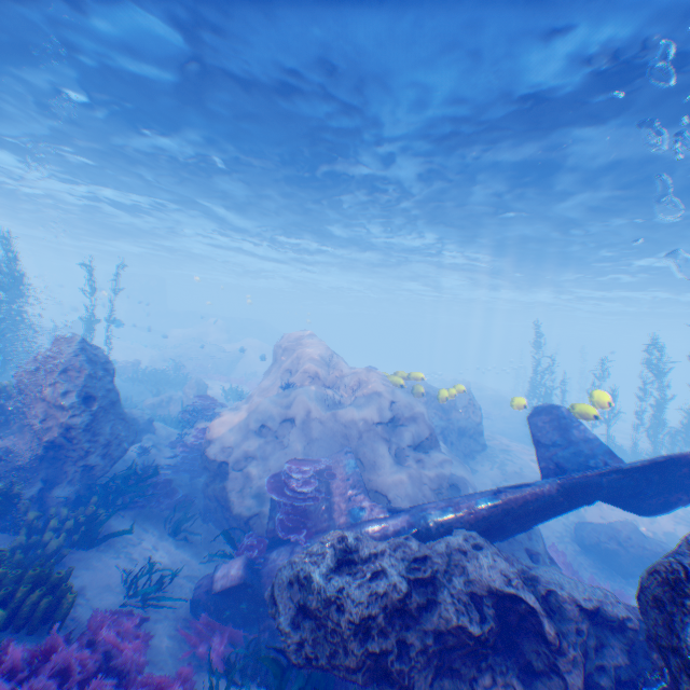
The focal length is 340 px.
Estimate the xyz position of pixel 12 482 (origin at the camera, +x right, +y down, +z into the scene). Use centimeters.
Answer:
(-721, 298, 748)

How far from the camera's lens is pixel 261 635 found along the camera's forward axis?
6734mm

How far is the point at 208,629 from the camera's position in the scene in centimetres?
704

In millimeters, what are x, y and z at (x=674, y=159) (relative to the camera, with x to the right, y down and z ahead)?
(10964, -6191, 11484)

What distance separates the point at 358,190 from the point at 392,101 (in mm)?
6521

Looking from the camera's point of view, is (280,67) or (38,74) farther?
(38,74)

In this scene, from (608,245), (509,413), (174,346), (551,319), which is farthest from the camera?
(551,319)

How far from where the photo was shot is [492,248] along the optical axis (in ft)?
77.6

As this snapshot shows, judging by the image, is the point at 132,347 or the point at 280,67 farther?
the point at 132,347

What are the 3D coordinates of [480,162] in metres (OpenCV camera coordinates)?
(5.12, -6.91, 13.05)

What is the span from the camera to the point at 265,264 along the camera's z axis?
39.8m

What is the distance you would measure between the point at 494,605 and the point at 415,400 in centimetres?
724

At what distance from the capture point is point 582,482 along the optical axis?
259 inches

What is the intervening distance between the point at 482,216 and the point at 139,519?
1941cm

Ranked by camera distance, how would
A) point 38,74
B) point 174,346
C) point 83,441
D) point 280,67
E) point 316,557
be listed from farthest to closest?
point 174,346 > point 38,74 > point 280,67 > point 83,441 > point 316,557

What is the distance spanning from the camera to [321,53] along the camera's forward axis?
29.0ft

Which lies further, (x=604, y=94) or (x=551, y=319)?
(x=551, y=319)

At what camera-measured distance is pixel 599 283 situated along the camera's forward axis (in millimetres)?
29875

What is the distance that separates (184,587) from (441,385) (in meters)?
37.1

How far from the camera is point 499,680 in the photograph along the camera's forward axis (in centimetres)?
441

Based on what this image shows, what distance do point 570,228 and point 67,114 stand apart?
2335 centimetres

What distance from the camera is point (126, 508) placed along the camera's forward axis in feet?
29.9

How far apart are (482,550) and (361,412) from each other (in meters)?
5.98
